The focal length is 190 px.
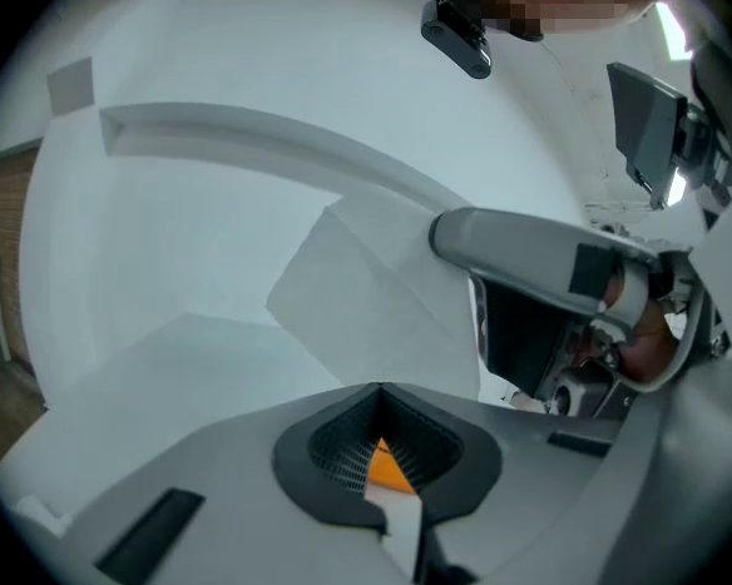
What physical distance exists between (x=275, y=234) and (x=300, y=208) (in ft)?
0.455

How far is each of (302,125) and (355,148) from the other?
0.660 ft

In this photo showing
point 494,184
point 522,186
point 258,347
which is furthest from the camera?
point 522,186

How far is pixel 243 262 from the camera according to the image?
2.102 ft

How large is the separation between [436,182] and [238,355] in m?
0.926

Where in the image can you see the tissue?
(352,286)

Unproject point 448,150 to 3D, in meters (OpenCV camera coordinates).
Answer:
(0.354, -0.630, 0.672)

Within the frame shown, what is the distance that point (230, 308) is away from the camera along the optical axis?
64.9 cm

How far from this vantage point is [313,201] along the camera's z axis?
27.17 inches

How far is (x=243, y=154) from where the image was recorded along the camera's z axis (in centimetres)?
55.5

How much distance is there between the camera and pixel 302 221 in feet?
2.263

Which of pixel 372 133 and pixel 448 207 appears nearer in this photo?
pixel 372 133

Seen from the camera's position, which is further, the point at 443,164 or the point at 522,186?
the point at 522,186

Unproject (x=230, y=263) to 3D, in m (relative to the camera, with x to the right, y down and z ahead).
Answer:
(-0.507, -0.106, 0.622)

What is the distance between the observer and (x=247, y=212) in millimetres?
611

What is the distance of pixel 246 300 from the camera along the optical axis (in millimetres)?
668

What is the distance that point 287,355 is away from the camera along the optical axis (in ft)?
1.728

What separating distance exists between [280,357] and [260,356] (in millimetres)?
56
